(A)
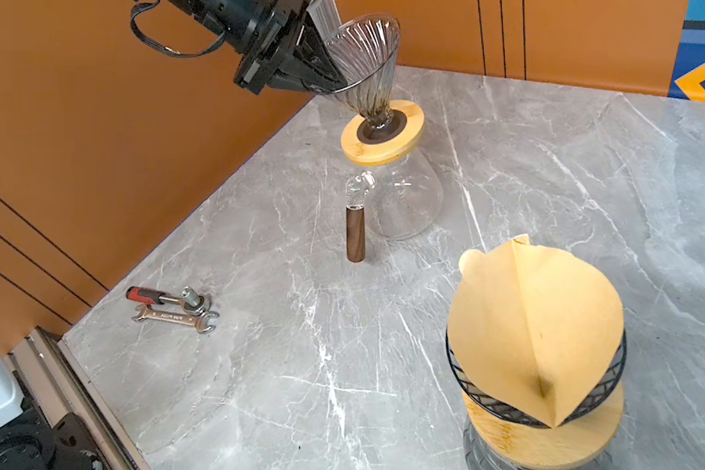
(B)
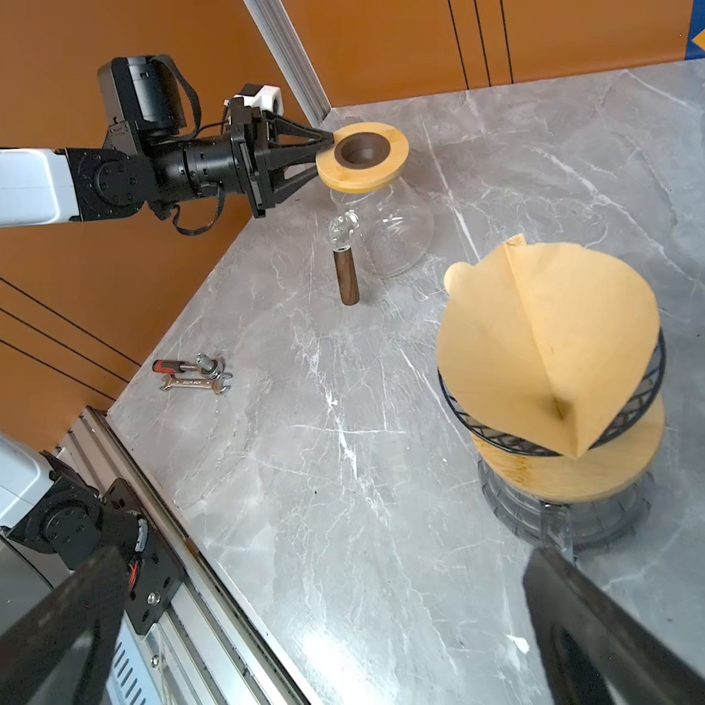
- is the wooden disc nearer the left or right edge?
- right
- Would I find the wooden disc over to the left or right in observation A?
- right
